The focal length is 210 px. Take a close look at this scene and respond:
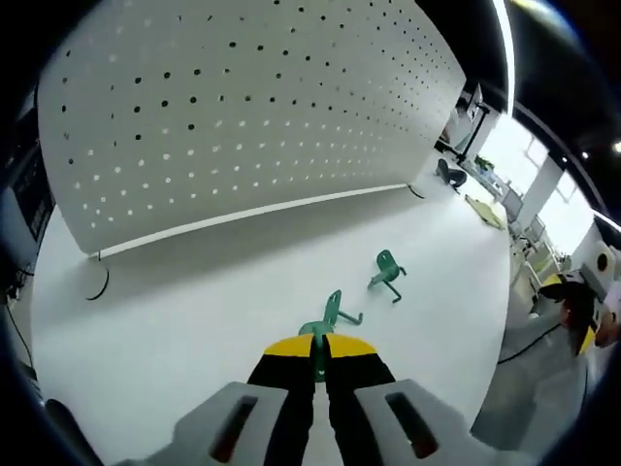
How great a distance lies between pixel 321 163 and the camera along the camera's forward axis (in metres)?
0.28

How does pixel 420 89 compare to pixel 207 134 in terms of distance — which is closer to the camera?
pixel 207 134

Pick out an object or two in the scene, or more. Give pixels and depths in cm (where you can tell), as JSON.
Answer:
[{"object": "green hook", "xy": [331, 318]}, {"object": "white bench", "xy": [194, 320], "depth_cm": 15.3}, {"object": "white perforated board", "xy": [243, 106], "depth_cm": 15.4}]

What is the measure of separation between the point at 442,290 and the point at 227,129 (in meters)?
0.36

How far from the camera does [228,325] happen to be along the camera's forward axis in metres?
0.16

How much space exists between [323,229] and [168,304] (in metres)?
0.22

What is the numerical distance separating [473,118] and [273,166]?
94.87 inches

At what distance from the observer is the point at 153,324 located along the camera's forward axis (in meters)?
0.13

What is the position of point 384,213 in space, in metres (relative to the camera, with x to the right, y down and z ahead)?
(0.132, -0.047, 0.375)

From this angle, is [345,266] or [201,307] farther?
[345,266]

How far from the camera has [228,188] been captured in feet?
0.71

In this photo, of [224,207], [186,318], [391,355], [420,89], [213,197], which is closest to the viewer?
[186,318]

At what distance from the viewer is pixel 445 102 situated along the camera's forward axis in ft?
1.06

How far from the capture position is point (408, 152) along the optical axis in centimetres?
39.7

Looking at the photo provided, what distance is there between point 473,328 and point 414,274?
0.15 m

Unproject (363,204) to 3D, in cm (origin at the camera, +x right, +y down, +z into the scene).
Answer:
(8.9, -6.3, 37.3)

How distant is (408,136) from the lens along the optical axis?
345mm

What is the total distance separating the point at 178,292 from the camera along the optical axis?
164 mm
